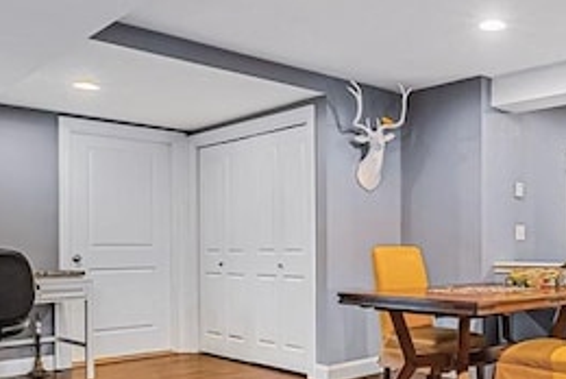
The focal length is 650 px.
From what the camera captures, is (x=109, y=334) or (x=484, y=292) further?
(x=109, y=334)

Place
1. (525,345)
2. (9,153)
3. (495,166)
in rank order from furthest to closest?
1. (9,153)
2. (495,166)
3. (525,345)

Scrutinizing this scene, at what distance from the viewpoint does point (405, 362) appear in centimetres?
355

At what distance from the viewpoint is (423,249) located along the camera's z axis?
5099mm

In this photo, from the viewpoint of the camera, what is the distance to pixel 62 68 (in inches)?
184

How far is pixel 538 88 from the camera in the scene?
4.49 metres

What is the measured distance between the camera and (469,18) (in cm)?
363

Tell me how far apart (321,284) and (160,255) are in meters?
2.15

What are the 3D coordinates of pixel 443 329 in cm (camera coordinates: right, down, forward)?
(102, 90, 402)

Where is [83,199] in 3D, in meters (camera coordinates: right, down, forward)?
(-1.62, 0.11, 6.19)

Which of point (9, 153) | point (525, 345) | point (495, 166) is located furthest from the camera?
point (9, 153)

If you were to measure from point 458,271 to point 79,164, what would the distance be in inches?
134

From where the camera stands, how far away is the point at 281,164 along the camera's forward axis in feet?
18.3

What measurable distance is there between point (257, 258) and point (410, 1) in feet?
9.75

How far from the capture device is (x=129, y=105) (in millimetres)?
5716

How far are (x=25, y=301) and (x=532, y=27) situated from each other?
3.76 metres

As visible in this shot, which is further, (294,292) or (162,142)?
(162,142)

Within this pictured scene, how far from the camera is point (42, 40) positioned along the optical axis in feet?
11.7

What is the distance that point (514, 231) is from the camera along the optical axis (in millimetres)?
4930

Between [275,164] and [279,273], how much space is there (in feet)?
2.98

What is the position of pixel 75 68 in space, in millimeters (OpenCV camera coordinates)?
(-1235, -741, 4626)

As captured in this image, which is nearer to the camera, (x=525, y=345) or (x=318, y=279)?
(x=525, y=345)

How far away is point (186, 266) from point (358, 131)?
8.08 ft
